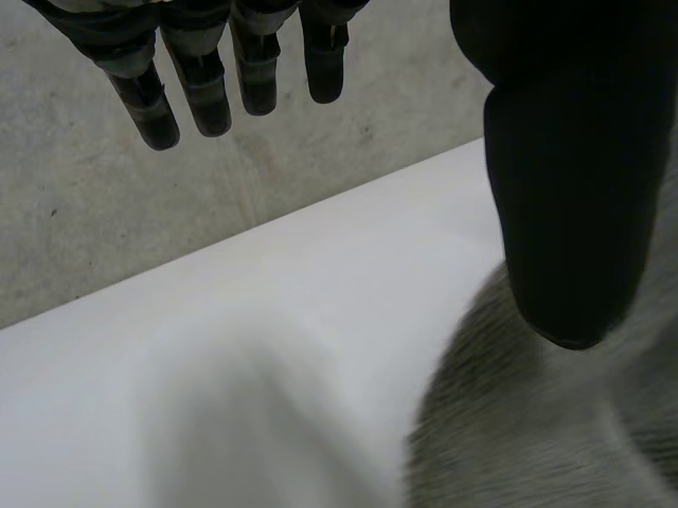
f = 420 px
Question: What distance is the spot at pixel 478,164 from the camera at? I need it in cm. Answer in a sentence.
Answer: That's 65.3 cm.

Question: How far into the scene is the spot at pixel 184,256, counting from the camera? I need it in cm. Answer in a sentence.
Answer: It's about 53.1 cm away.

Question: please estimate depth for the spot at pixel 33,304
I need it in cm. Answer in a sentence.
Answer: I'd estimate 45.9 cm.

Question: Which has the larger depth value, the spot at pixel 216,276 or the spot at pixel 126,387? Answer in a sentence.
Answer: The spot at pixel 216,276 is deeper.

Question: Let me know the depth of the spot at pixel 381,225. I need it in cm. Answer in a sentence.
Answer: It's roughly 50.8 cm from the lens.

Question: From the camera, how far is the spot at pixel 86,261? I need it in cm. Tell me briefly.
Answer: Somewhere near 47.7 cm.

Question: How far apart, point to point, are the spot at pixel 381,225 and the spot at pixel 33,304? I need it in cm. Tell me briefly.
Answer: approx 40.6 cm

